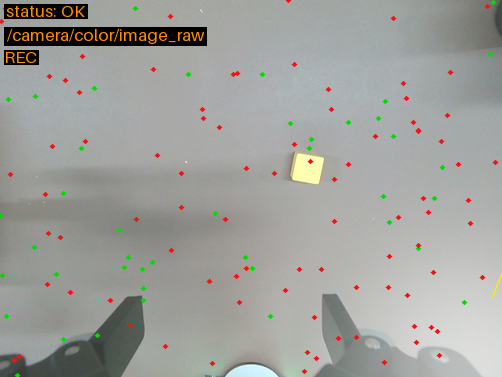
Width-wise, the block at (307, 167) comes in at 5.6 cm.
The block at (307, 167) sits 54.8 cm from the camera.
